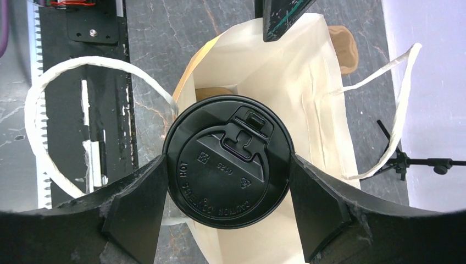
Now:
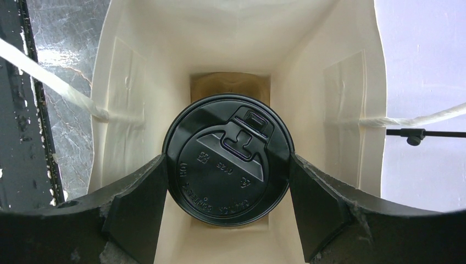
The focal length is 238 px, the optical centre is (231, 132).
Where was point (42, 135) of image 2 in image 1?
[132, 155]
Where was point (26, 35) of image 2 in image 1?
[128, 89]
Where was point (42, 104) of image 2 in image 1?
[133, 134]
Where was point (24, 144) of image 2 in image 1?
[121, 161]
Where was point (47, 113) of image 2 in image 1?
[136, 140]
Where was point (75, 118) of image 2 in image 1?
[153, 144]
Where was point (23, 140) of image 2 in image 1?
[121, 159]
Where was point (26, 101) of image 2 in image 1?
[125, 132]
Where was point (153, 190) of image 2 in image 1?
on the gripper
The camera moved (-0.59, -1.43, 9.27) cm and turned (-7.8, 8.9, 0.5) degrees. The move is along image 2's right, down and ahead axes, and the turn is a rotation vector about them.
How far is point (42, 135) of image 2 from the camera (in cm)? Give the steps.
In image 1: (132, 155)
Lens distortion: small
With the camera's turn undone = (132, 155) rotated by (7.8, -8.9, -0.5) degrees = (86, 124)
Disparity in x = 86 - 42 = 44 px
Pixels from centre = 86 - 231 = -145 px
Depth = (focal length × move right - pixels from centre × move ahead) / disparity = (238 × (-0.59) - (-145) × 9.27) / 44 = (-140.42 - (-1344.15)) / 44 = 1203.73 / 44 = 27.4 cm
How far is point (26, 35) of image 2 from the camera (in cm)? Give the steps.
In image 1: (128, 89)
Lens distortion: small
With the camera's turn undone = (128, 89) rotated by (7.8, -8.9, -0.5) degrees = (75, 50)
Disparity in x = 75 - 26 = 49 px
Pixels from centre = 75 - 231 = -156 px
Depth = (focal length × move right - pixels from centre × move ahead) / disparity = (238 × (-0.59) - (-156) × 9.27) / 49 = (-140.42 - (-1446.12)) / 49 = 1305.7 / 49 = 26.6 cm
